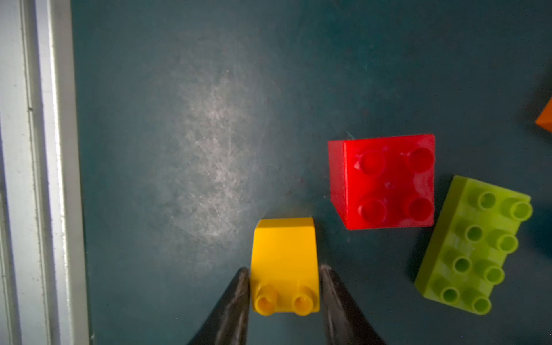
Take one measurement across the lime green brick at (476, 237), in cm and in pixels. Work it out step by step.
True size ≈ 5.8 cm
Edges: (451, 305), (496, 186)
Apparent size = √((496 − 451)² + (305 − 186)²) = 127 px
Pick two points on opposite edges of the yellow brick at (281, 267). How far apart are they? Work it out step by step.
True size ≈ 2.9 cm
Edges: (251, 268), (317, 266)
Apparent size = √((317 − 251)² + (268 − 266)²) = 66 px
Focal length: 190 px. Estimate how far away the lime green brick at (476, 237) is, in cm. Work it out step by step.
Depth = focal length × true size / apparent size = 190 × 5.8 / 127 = 8.7 cm
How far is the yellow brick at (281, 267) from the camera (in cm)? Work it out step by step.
Depth = focal length × true size / apparent size = 190 × 2.9 / 66 = 8.3 cm
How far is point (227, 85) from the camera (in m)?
0.110
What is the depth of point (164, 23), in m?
0.109
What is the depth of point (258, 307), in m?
0.077
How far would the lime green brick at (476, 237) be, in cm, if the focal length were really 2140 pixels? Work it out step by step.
Depth = focal length × true size / apparent size = 2140 × 5.8 / 127 = 97.7 cm
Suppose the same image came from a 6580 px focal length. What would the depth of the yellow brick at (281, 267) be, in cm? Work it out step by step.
Depth = focal length × true size / apparent size = 6580 × 2.9 / 66 = 289.1 cm
